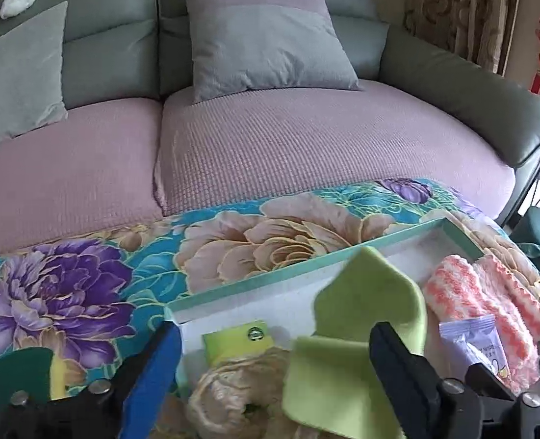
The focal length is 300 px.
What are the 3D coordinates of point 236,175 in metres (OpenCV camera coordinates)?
(-0.045, -0.060, 0.407)

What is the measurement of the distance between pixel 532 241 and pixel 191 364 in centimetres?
99.5

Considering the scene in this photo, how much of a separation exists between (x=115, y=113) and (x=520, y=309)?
0.784 metres

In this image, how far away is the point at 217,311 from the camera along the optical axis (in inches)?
8.88

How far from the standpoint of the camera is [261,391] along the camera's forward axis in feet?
0.482

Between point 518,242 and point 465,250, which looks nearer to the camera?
point 465,250

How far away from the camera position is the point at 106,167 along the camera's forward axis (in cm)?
41.7

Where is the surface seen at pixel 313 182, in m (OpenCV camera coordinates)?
(0.058, -0.051, 0.406)

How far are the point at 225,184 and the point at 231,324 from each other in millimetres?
219

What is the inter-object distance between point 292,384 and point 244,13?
29.44 inches

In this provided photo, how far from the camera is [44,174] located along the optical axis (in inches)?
15.32

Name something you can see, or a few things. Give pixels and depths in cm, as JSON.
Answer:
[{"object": "shallow white tray", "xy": [255, 287], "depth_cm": 23.1}, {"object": "green-and-yellow sponge", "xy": [29, 368], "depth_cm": 15.0}, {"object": "soft lime-green cloth", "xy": [352, 350], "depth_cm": 13.2}, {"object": "glossy flower-printed tablecloth", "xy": [78, 292], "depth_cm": 23.7}]

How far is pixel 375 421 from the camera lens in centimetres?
11.5

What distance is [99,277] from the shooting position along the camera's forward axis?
9.92 inches

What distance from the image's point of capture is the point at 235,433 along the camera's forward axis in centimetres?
12.9

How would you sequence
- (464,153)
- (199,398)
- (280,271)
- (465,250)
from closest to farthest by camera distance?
1. (199,398)
2. (280,271)
3. (465,250)
4. (464,153)

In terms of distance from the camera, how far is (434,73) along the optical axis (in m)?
0.750

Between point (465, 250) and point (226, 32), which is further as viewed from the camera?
point (226, 32)
